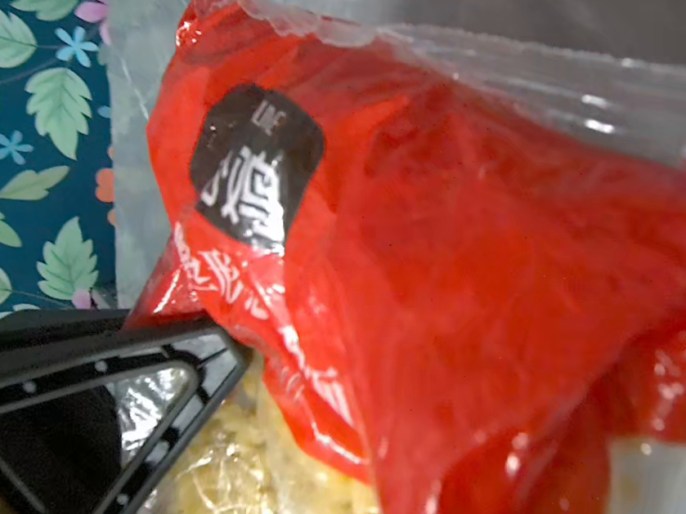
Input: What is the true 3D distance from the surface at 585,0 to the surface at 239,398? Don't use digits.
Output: Fifteen centimetres.
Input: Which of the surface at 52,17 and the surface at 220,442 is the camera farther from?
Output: The surface at 52,17.
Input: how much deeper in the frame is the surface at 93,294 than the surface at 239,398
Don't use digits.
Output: Forty-seven centimetres.
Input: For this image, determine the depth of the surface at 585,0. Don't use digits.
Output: Fourteen centimetres.
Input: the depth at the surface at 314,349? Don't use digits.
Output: Twelve centimetres.
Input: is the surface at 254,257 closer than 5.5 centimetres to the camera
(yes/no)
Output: No.
